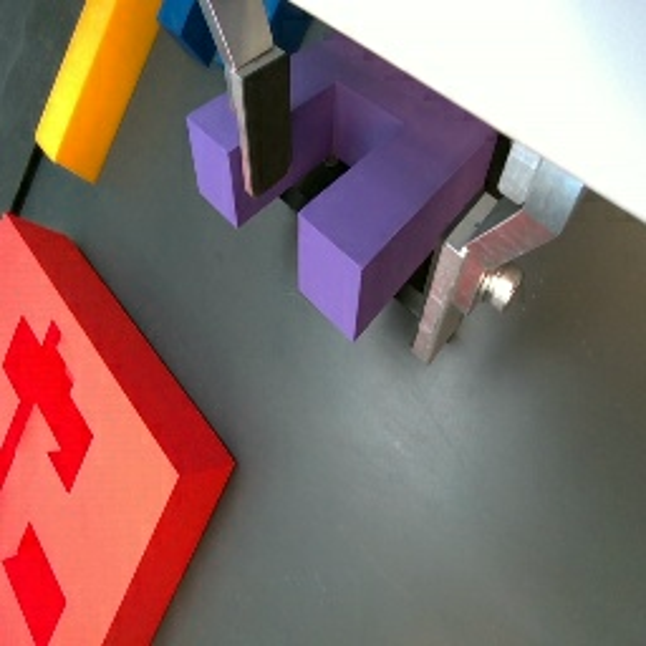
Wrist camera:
Query: In the actual world, the surface at (402,455) is how far from the surface at (415,248)?
Result: 3.6 in.
Query: In the actual world, the surface at (367,79) is how far from the surface at (379,624)?
Result: 8.2 in.
Query: In the actual world, the surface at (334,455) is how far from the surface at (175,36)?
Result: 9.7 in.
Query: In this picture, how far from the camera is the surface at (334,455)?
Result: 8.9 in.
Query: The surface at (614,574) is how far from the camera?
Result: 6.6 in.
Query: quick q: the surface at (175,36) farther from cam than the surface at (415,248)?
Result: Yes.
Query: What's the distance from my viewpoint to the surface at (379,624)?
Result: 8.1 in.
Query: Depth to the surface at (367,79), please.
Result: 7.5 in.
